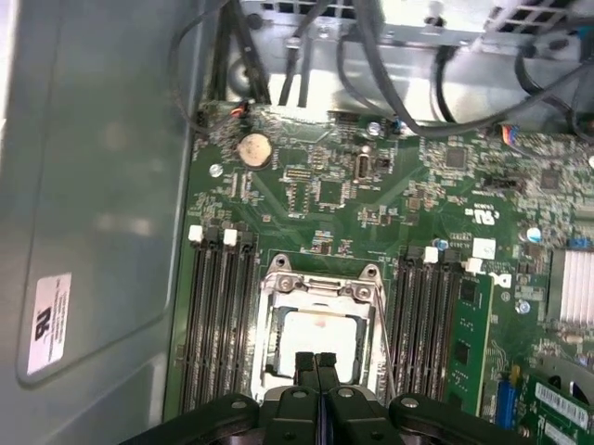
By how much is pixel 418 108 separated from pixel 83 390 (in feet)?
0.774

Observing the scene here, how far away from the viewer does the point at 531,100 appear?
0.207m

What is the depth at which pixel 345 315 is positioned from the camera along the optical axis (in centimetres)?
21.9

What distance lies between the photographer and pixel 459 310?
21.0 cm

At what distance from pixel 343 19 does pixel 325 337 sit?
0.200 metres

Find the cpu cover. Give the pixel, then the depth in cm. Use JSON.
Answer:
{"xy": [320, 288], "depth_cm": 21.9}

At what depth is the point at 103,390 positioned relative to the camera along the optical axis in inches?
6.20

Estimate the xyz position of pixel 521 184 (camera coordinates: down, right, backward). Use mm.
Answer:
(-26, 137, -221)

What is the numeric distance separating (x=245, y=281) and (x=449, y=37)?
0.163 metres

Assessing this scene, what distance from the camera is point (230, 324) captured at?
224 mm

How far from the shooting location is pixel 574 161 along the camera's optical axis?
22.1cm

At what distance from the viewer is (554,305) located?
0.702 ft

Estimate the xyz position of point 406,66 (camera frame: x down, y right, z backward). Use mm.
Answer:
(-105, 73, -239)

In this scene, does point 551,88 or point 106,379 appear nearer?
point 106,379

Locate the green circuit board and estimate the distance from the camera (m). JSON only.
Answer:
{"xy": [306, 205], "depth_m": 0.227}

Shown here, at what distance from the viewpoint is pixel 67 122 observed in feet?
0.386

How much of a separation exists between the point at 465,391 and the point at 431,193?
113mm

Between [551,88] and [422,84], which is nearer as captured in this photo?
[551,88]

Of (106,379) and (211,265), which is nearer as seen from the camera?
(106,379)
